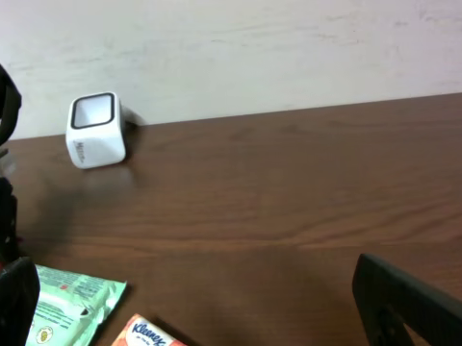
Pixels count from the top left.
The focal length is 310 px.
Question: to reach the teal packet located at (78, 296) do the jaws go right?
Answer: No.

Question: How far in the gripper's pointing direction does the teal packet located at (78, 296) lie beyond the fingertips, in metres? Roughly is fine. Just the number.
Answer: 0.12

